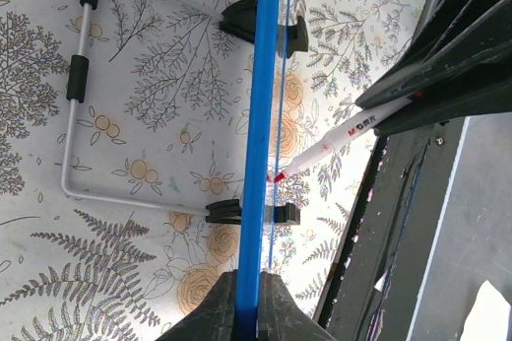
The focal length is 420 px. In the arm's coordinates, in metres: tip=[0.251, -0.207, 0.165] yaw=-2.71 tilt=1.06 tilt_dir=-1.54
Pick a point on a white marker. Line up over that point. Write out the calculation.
White marker: at (368, 117)
Going straight down, the gripper lands at: (117, 270)
Gap right in the picture ≈ 0.076 m
Gap up in the picture ≈ 0.077 m
Picture right, in the arm's axes = (cos(yaw), sin(yaw)) = (cos(-2.71), sin(-2.71)) = (-0.908, -0.418)
Picture up, in the arm's axes = (-sin(yaw), cos(yaw)) = (0.418, -0.908)
Move = gap right × picture right + gap up × picture up = 0.076 × (-0.908, -0.418) + 0.077 × (0.418, -0.908) = (-0.037, -0.102) m
Goal = tip + move = (0.251, -0.207) + (-0.037, -0.102) = (0.214, -0.309) m
Length of the move = √((-0.037)² + (-0.102)²) = 0.109 m
Lined up to begin with (within 0.02 m)? 0.109 ≥ 0.02, so no
